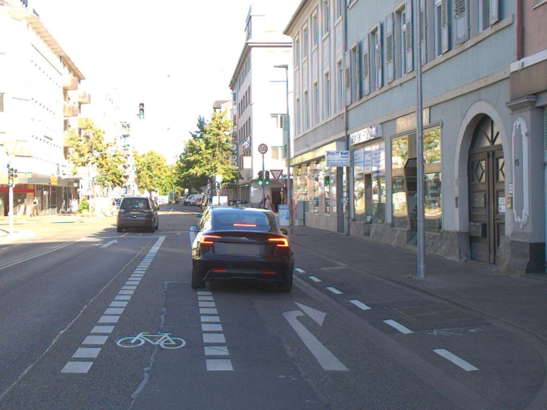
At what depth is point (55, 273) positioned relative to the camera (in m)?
15.8

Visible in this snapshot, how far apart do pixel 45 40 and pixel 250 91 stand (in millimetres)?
20456

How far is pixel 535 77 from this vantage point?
547 inches

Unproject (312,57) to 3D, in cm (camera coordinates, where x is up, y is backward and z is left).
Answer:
(719, -3738, -198)

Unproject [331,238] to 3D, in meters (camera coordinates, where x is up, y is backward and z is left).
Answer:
(-1.23, -28.62, -2.24)

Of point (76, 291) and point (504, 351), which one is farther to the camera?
point (76, 291)

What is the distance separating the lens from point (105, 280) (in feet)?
48.2

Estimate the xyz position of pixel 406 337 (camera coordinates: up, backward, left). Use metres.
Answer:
(-1.50, -8.83, -1.57)

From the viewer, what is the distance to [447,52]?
60.5 ft

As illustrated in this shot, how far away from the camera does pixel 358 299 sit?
1212 cm

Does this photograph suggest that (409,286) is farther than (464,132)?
No

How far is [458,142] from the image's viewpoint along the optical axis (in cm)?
1808

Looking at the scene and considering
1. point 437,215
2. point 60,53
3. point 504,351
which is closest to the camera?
point 504,351

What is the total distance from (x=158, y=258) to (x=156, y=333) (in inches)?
470

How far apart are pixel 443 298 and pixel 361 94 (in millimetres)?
16891

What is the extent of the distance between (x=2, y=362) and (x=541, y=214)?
10583 mm

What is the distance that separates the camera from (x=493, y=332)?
8.74 meters

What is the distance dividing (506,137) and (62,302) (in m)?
9.41

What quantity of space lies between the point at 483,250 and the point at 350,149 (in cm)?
1268

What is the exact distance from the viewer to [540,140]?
557 inches

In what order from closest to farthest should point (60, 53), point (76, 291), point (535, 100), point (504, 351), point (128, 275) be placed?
1. point (504, 351)
2. point (76, 291)
3. point (535, 100)
4. point (128, 275)
5. point (60, 53)

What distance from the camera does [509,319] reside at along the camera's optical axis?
30.9 ft
